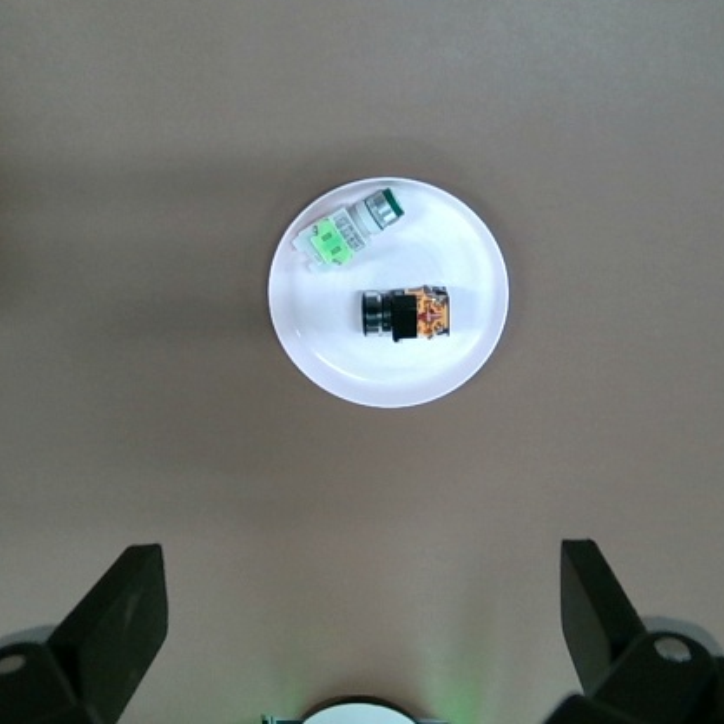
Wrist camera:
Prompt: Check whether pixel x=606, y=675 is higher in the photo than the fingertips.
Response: No.

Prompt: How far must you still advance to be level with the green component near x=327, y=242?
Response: 0.338 m.

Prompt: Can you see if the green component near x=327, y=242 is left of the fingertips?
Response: Yes.

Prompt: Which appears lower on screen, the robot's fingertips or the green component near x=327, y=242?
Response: The robot's fingertips.

